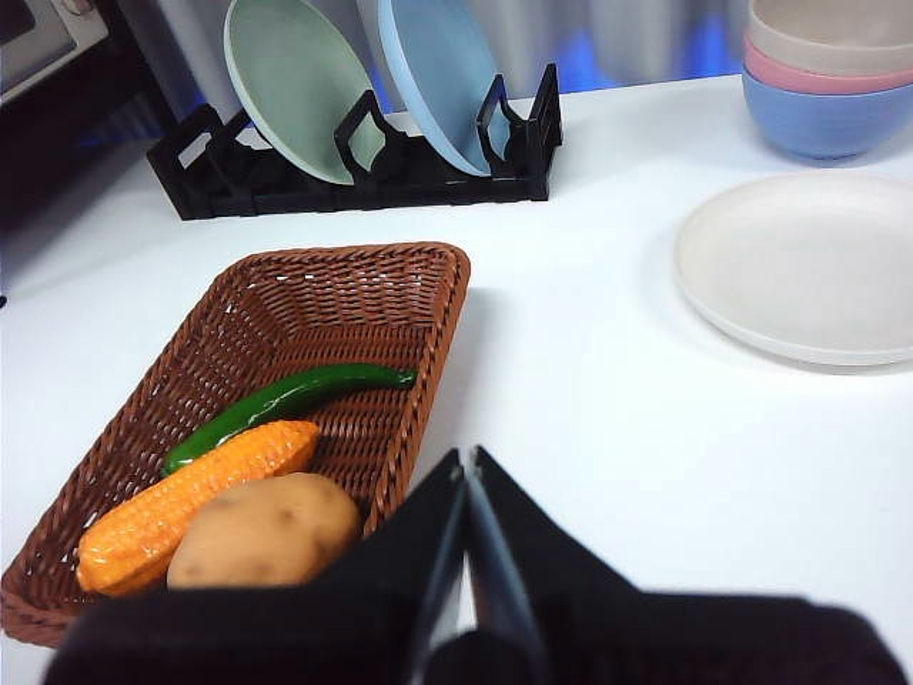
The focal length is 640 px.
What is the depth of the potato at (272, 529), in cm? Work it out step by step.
True size ≈ 8.0 cm
Edges: (185, 533), (360, 526)
Apparent size = √((360 - 185)² + (533 - 526)²) = 175 px
Depth = focal length · true size / apparent size = 640 · 8.0 / 175 = 29.3 cm
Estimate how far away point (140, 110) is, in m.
0.86
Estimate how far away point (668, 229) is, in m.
0.52
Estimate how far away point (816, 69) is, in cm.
46.6
